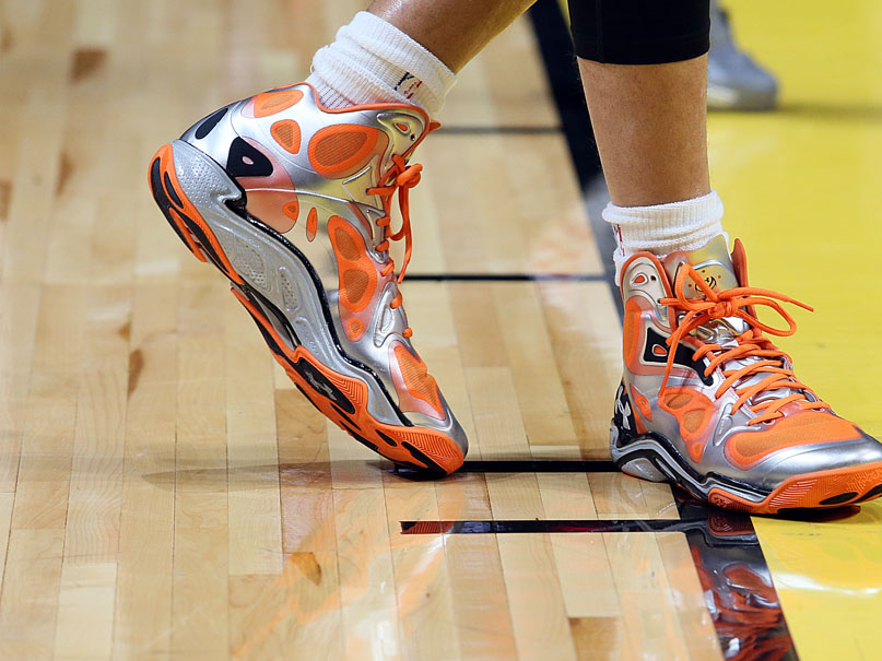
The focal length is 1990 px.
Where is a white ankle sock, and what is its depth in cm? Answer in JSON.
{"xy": [378, 68], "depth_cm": 136.6}
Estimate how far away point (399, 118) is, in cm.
138.5
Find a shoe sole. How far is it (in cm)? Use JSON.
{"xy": [286, 307], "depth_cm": 139.9}
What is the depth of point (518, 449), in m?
1.507
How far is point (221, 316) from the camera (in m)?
1.686
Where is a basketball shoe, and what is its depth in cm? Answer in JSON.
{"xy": [316, 254], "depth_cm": 139.6}
